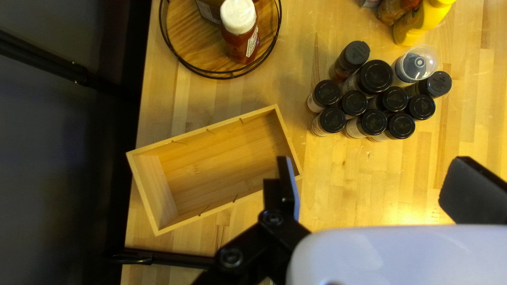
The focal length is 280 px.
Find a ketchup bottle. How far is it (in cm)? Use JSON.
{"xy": [238, 15], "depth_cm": 39.8}
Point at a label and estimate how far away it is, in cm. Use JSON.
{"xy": [252, 41], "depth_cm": 46.6}
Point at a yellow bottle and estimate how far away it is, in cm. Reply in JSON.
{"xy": [423, 18], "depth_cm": 47.8}
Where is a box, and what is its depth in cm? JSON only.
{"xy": [203, 168], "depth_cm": 57.2}
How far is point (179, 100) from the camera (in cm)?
58.8
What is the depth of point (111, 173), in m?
0.76
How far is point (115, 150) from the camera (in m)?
0.77
